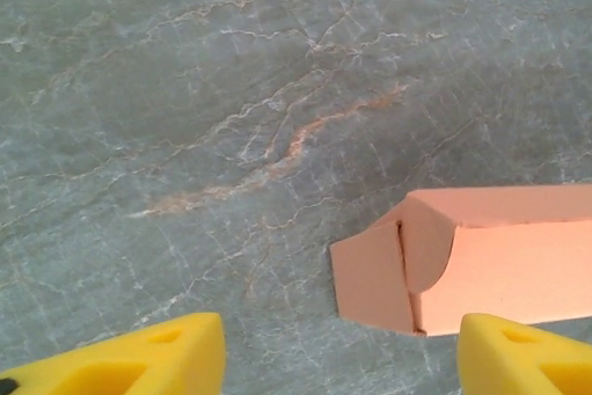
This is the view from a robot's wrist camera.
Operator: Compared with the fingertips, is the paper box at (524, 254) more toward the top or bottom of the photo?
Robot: The paper box at (524, 254) is nearer the top of the photo than the fingertips.
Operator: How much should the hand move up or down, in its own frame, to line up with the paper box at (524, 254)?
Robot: Shift 2.4 cm down.
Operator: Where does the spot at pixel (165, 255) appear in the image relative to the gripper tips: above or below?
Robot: The spot at pixel (165, 255) appears above the gripper tips in the image.
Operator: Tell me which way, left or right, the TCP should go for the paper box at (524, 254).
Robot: Should be right.
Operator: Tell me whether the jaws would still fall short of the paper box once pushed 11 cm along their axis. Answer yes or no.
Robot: no
